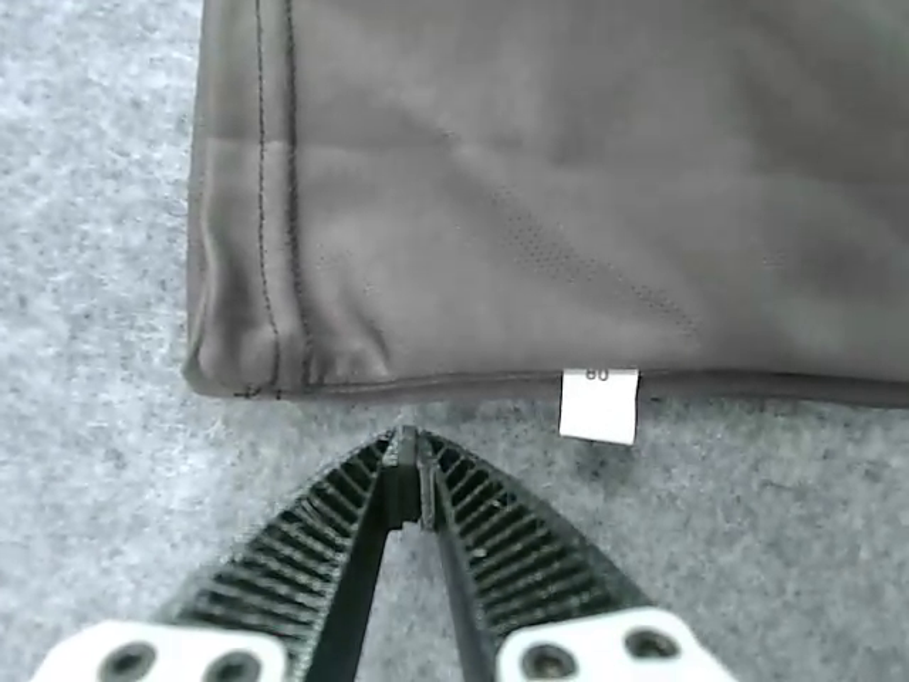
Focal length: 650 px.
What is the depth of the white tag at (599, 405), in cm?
12.0
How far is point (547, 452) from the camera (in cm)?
13.7
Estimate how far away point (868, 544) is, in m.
0.135
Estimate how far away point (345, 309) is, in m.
0.129
